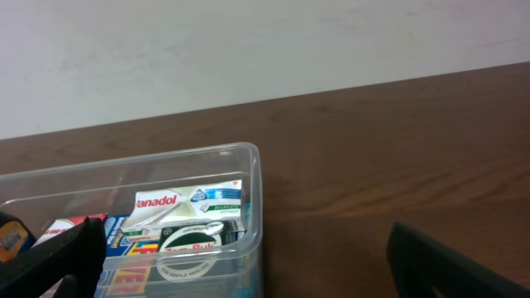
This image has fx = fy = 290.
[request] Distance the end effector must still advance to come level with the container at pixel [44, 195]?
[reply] Approximately 8.2in.
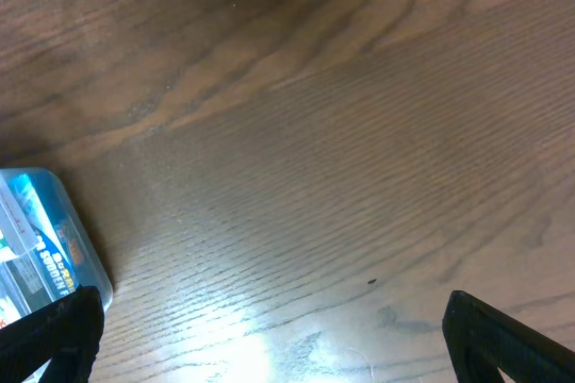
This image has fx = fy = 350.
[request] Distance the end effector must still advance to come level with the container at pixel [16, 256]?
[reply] Approximately 3.5in.
